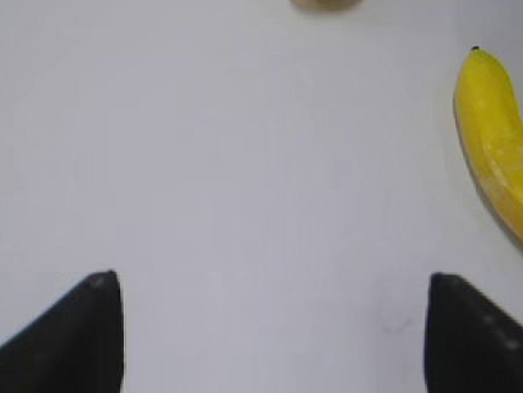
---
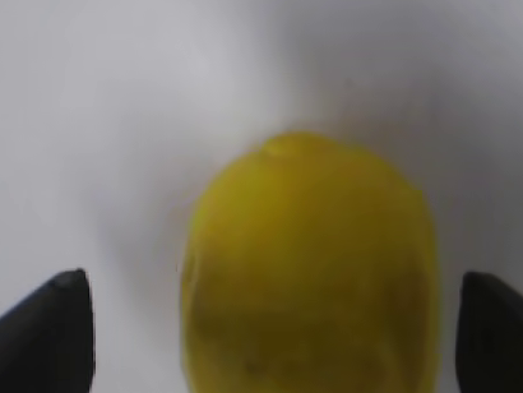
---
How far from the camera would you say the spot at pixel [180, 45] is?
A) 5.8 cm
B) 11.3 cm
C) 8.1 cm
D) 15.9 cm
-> D
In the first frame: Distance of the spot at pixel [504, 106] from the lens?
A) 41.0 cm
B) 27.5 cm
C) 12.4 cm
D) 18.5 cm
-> A
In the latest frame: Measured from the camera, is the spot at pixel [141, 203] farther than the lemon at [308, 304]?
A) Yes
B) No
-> A
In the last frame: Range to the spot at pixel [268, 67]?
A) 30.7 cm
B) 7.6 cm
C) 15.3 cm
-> C
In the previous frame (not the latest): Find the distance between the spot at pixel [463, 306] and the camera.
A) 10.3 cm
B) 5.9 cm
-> A
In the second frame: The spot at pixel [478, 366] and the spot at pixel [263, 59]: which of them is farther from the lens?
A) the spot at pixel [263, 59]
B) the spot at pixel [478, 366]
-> A
